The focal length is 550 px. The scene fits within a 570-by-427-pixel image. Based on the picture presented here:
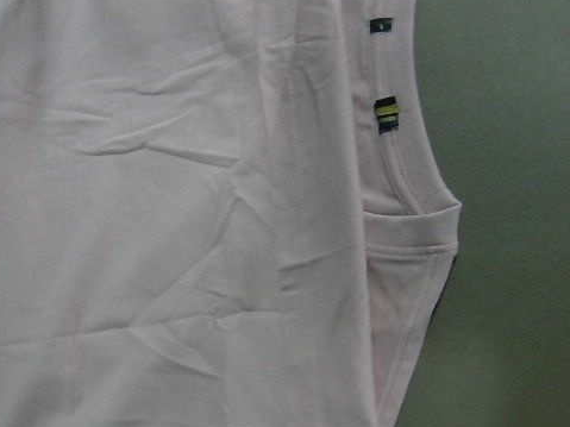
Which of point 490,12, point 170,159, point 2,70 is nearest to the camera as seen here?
point 490,12

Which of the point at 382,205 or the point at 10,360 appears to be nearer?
the point at 382,205

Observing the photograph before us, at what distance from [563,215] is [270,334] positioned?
164 mm

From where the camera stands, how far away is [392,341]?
0.931ft

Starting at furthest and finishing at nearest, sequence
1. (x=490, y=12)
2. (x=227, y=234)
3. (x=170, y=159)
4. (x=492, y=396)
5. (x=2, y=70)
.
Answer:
(x=2, y=70) → (x=170, y=159) → (x=227, y=234) → (x=490, y=12) → (x=492, y=396)

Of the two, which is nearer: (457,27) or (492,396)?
(492,396)

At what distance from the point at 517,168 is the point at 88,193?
0.885 feet

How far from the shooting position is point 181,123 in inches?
13.94

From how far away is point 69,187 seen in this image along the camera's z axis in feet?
1.262

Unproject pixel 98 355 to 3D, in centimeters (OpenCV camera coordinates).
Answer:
(-12.1, 9.2, 35.5)

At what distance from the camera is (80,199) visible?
37.9 centimetres

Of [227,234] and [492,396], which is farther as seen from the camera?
[227,234]

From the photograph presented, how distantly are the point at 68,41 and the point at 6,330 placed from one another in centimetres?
21.0

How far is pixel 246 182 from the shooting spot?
1.078ft

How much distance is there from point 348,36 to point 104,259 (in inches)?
8.21

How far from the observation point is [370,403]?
11.08 inches

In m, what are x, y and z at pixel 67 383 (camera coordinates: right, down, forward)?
(-0.144, 0.113, 0.361)

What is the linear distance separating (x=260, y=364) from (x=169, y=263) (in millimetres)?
86

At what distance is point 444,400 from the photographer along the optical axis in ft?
0.885

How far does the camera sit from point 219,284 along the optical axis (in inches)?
12.87

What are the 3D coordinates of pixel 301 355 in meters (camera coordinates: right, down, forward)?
(0.009, 0.078, 0.300)

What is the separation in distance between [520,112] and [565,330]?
108 mm

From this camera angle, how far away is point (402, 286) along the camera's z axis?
28.5cm
